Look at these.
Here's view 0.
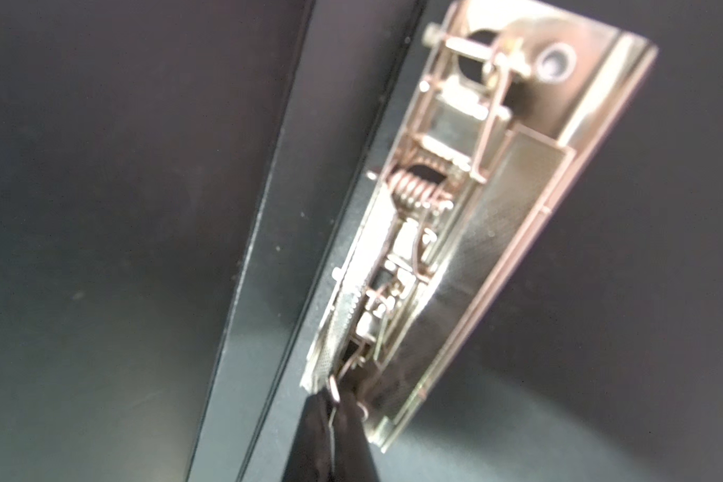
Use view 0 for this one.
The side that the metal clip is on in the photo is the right.
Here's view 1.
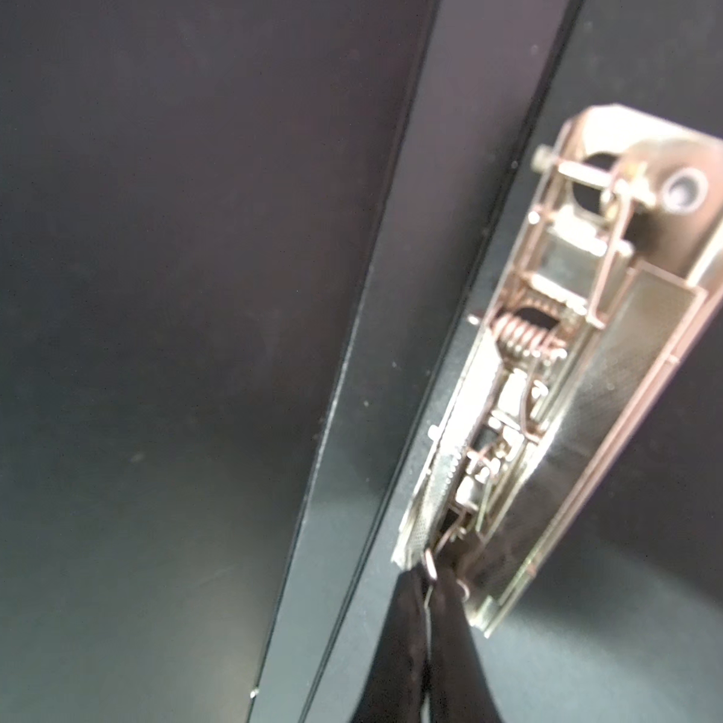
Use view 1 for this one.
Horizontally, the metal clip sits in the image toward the right.
